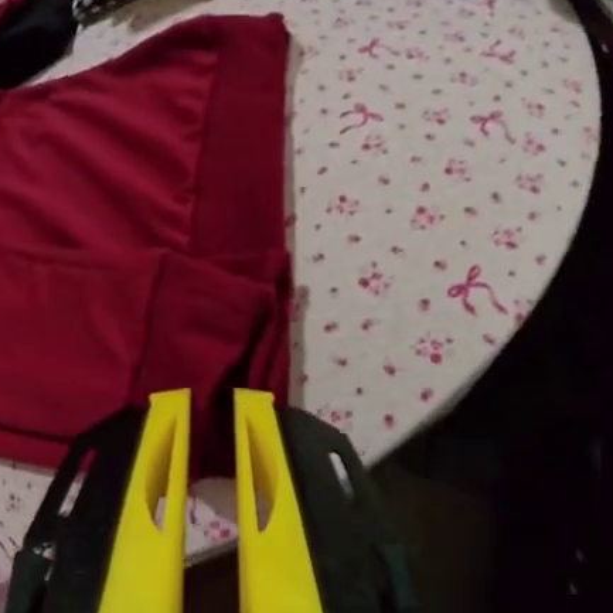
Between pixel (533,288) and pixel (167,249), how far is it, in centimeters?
25.4 centimeters
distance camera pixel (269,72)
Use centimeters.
33.7 centimeters
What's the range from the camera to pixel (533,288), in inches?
9.8 inches
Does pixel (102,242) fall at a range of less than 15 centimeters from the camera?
no
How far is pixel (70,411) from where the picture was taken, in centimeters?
26.6 centimeters
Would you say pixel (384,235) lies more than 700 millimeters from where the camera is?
no
